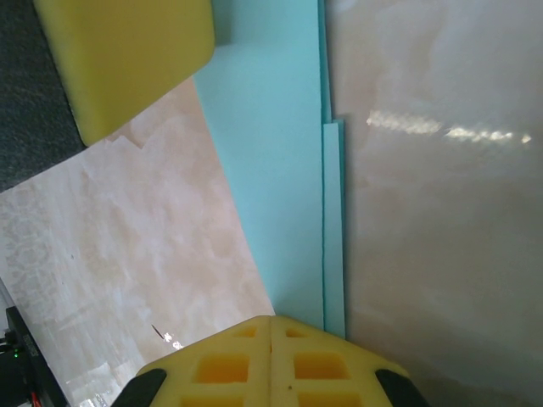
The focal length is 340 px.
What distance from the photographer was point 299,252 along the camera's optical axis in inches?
3.18

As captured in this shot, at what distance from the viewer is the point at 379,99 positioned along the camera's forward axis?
0.064 meters

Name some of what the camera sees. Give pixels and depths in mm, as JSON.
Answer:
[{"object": "paper", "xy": [271, 170], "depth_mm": 81}]

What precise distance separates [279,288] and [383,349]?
29mm

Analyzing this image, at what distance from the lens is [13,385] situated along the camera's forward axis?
0.354 metres

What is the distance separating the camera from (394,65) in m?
0.061

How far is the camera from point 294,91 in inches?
2.85

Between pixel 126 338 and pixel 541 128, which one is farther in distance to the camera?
pixel 126 338

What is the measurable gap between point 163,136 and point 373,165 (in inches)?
3.06

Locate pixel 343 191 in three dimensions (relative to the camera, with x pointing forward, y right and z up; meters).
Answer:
(0.072, 0.015, 0.003)

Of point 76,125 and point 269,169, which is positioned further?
point 269,169

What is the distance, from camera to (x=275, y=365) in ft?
0.213

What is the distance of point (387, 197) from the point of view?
66 millimetres

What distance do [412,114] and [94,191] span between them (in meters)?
0.158

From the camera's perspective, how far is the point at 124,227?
15.1 centimetres

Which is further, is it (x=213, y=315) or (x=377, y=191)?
(x=213, y=315)

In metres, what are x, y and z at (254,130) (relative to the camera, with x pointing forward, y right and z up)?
(0.082, -0.004, 0.019)

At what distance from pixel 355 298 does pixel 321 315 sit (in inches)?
0.41
